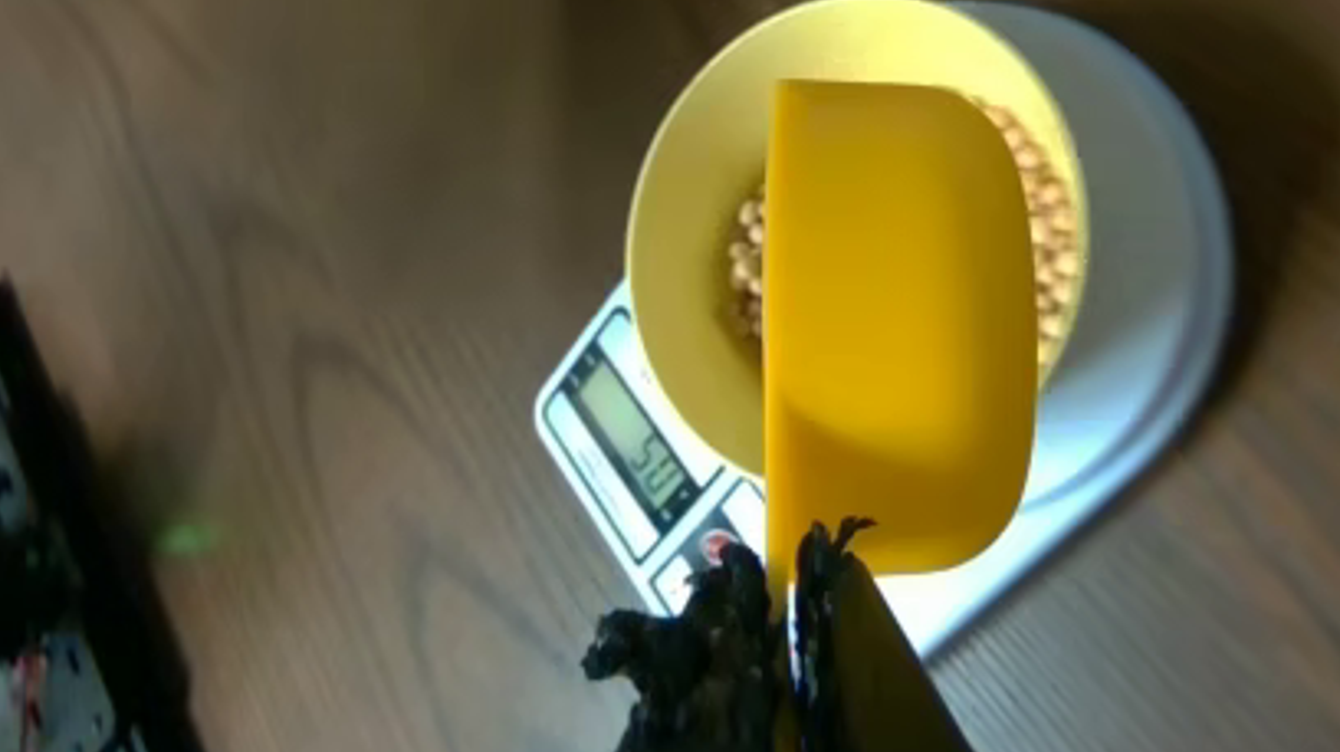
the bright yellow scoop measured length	5.4 centimetres
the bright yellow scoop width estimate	2.9 centimetres
